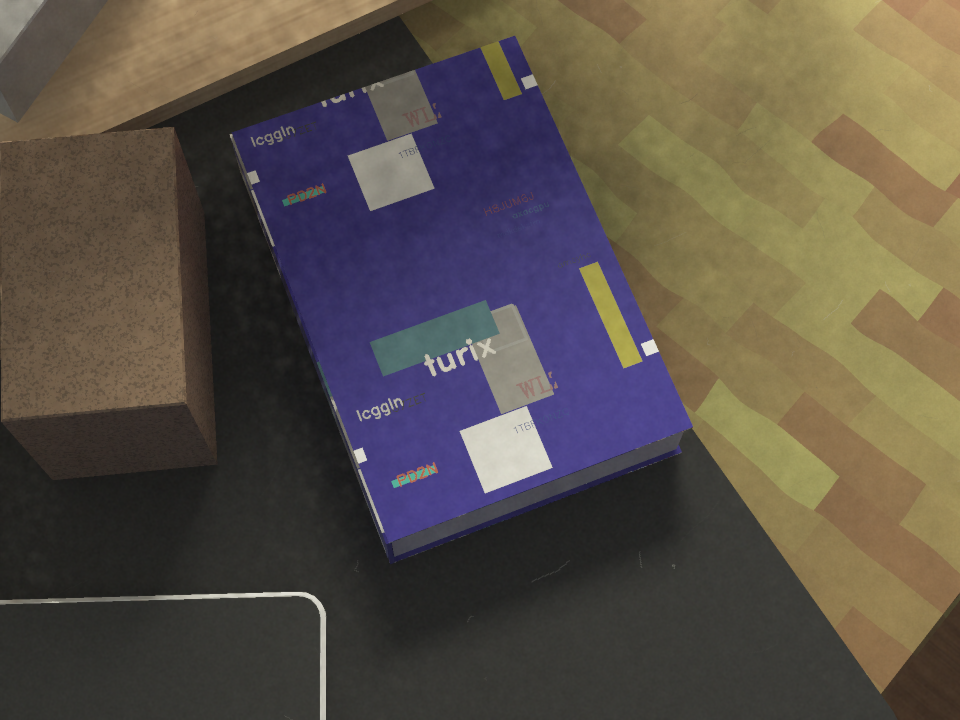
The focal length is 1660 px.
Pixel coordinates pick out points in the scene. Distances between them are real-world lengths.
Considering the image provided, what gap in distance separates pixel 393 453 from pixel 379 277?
0.235 ft

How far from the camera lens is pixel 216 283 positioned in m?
0.684

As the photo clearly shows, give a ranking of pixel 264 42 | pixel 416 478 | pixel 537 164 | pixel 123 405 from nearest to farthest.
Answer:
pixel 123 405 < pixel 416 478 < pixel 537 164 < pixel 264 42

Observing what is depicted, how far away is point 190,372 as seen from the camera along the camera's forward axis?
0.603 meters

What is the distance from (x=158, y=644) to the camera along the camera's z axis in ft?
2.056

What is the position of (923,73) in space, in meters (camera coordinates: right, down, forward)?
(0.192, -0.124, 0.721)

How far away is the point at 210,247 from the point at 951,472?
31.4 cm

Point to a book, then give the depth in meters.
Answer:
(458, 297), 0.645 meters

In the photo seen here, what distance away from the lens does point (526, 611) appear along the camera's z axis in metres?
0.640

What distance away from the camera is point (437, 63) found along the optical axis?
2.228 feet

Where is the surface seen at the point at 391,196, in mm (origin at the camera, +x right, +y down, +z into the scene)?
(-35, -65, 659)

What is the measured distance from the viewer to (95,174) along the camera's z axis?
2.012 ft

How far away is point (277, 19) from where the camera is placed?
711 millimetres

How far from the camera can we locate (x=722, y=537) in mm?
651

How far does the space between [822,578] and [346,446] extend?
192 mm

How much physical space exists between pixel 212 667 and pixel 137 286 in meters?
0.146

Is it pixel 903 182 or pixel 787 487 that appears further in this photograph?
pixel 903 182

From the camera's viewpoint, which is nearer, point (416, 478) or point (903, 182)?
point (416, 478)
